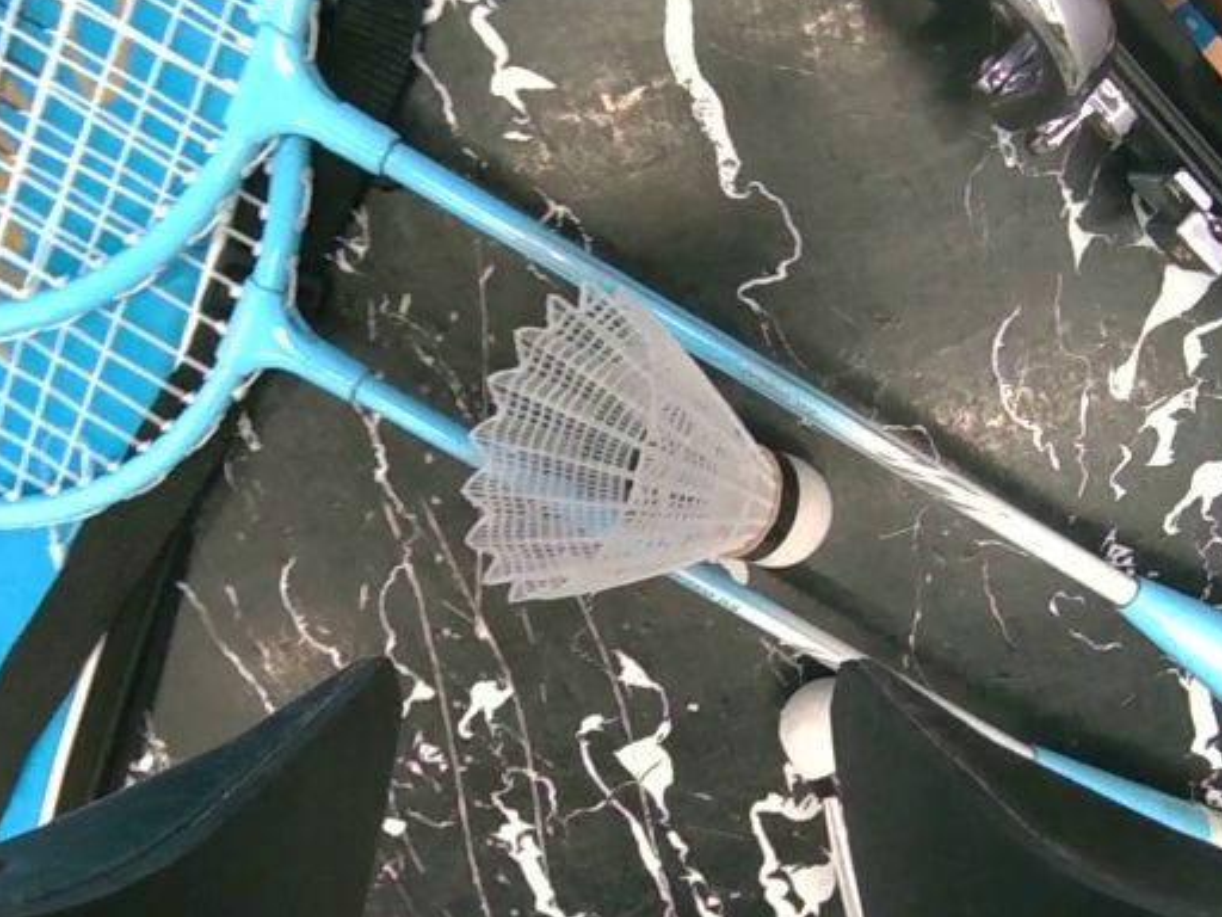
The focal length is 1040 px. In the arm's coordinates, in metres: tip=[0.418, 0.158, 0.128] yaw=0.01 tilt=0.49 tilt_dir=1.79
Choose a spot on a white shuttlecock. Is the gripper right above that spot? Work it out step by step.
White shuttlecock: pixel (669, 478)
Where the gripper would land: (652, 529)
Gap right in the picture ≈ 0.003 m
Gap up in the picture ≈ 0.010 m
Picture right, in the arm's axes = (cos(yaw), sin(yaw)) = (cos(0.01), sin(0.01)) = (1.000, 0.010)
Picture up, in the arm's axes = (-sin(yaw), cos(yaw)) = (-0.010, 1.000)
Move = gap right × picture right + gap up × picture up = 0.003 × (1.000, 0.010) + 0.010 × (-0.010, 1.000) = (0.003, 0.010) m
Target = tip + move = (0.418, 0.158) + (0.003, 0.010) = (0.421, 0.168) m
Distance to move = √(0.003² + 0.010²) = 0.010 m
Lined up (within 0.02 m)? 0.010 < 0.02, so yes
